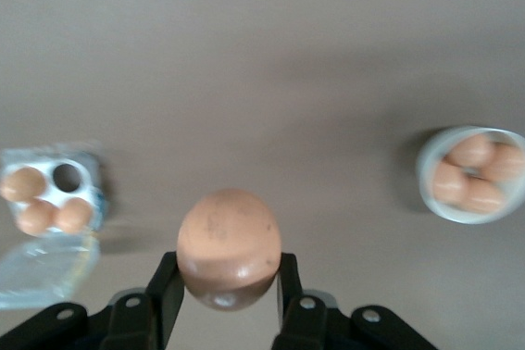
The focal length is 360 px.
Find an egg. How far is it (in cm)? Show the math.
Pixel: (229, 248)
Edge pixels: (228, 189), (228, 310)
Size in pixels = 310 - 189 = 121 px
Real size: about 4.9 cm
Depth = focal length * real size / size in pixels = 360 * 4.9 / 121 = 14.6 cm
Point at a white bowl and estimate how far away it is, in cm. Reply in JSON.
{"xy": [438, 194], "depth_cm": 40.3}
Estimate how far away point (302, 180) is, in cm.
45.4
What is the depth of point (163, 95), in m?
0.418
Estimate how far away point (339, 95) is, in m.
0.415
